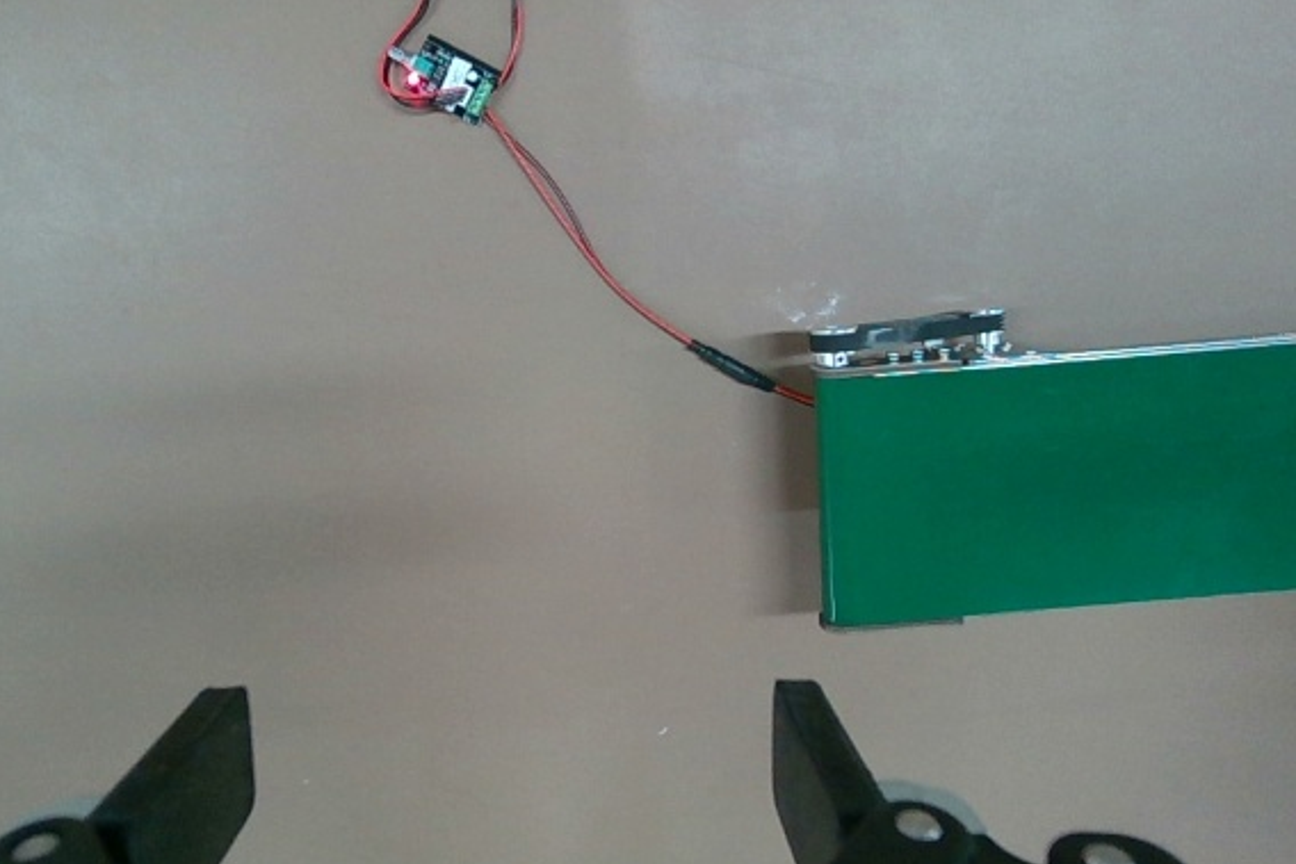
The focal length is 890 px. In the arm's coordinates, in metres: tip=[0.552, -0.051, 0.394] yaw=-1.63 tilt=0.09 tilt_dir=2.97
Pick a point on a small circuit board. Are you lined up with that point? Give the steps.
Small circuit board: pixel (446, 69)
Where the gripper would land: (563, 355)
Error right in the picture ≈ -0.066 m
Error up in the picture ≈ 0.173 m
Picture right, in the arm's axes = (cos(yaw), sin(yaw)) = (cos(-1.63), sin(-1.63)) = (-0.059, -0.998)
Picture up, in the arm's axes = (-sin(yaw), cos(yaw)) = (0.998, -0.059)
Move = error right * picture right + error up * picture up = -0.066 * (-0.059, -0.998) + 0.173 * (0.998, -0.059) = (0.177, 0.056) m
New position = tip + move = (0.552, -0.051) + (0.177, 0.056) = (0.729, 0.005) m
Length of the move = sqrt(0.177^2 + 0.056^2) = 0.186 m
Lined up (within 0.02 m)? 0.186 >= 0.02, so no
